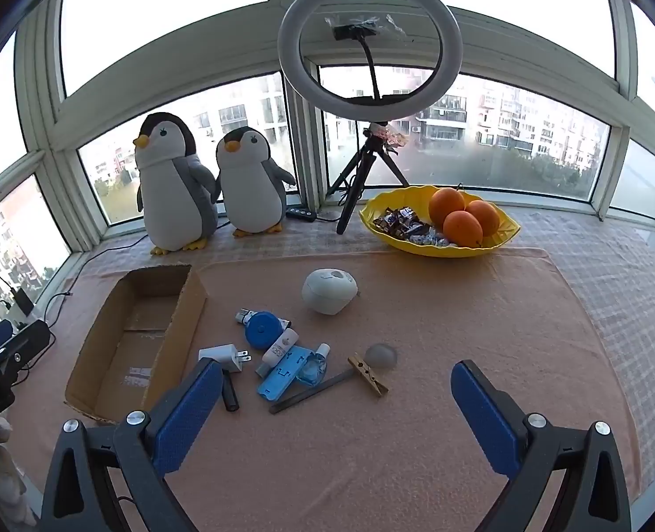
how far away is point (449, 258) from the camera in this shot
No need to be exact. 17 inches from the camera.
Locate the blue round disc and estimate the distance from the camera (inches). (262, 328), 13 inches
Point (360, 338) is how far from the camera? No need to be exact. 13 inches from the camera.
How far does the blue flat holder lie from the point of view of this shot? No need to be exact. Roughly 11 inches.
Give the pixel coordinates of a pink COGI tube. I don't see the pink COGI tube anywhere in the frame.
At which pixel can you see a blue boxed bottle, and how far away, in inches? I don't see the blue boxed bottle anywhere in the frame.
